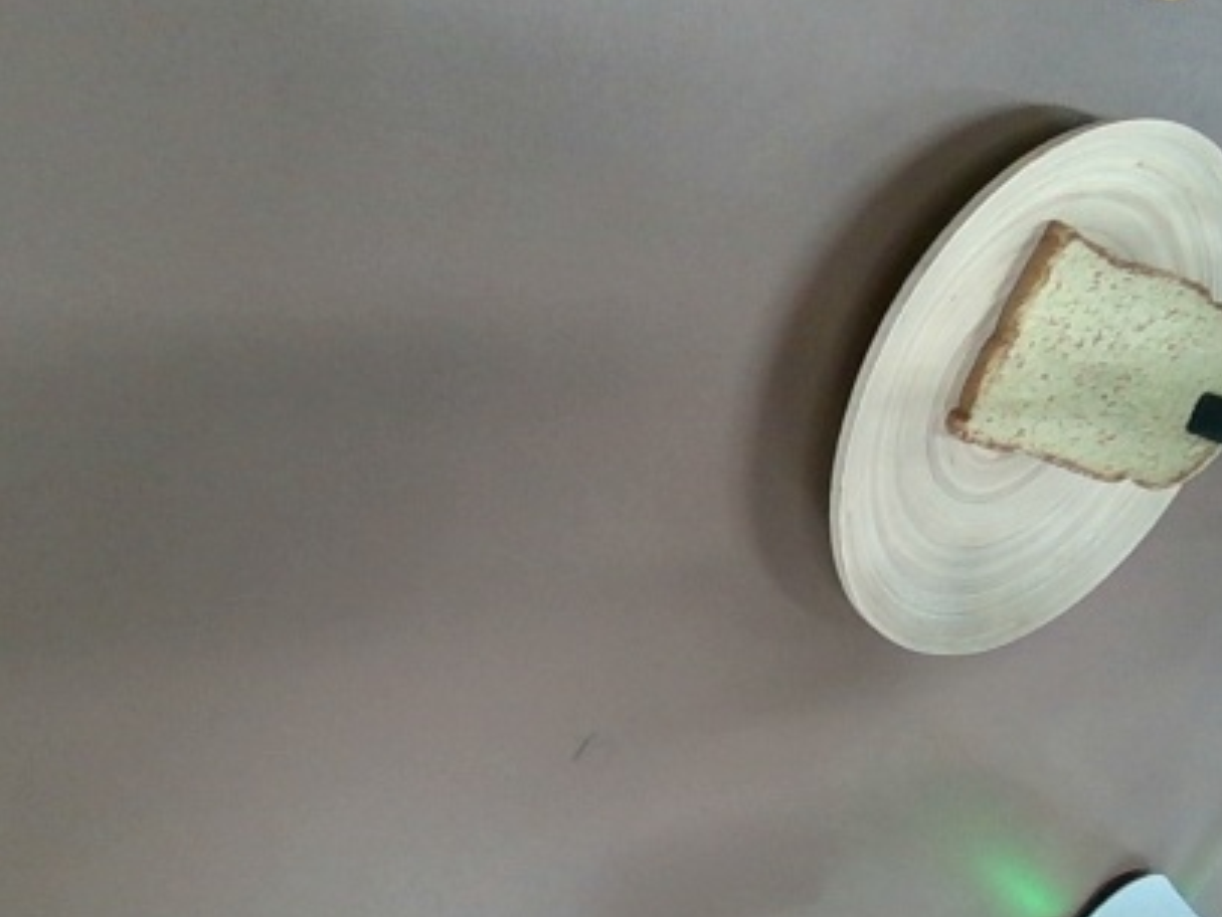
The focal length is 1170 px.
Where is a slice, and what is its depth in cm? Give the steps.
Location: (1096, 366)
Edge pixels: (1069, 468), (1160, 271)
Apparent span = √((1160 - 1069)² + (468 - 271)²) = 217 px
True span ≈ 11.2 cm
Distance from the camera = focal length · true span / apparent span = 1170 · 11.2 / 217 = 60.4 cm
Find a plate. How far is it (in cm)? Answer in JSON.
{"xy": [970, 547], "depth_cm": 68.6}
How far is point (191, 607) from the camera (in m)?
0.486
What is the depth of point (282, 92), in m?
0.402
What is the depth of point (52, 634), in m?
0.462
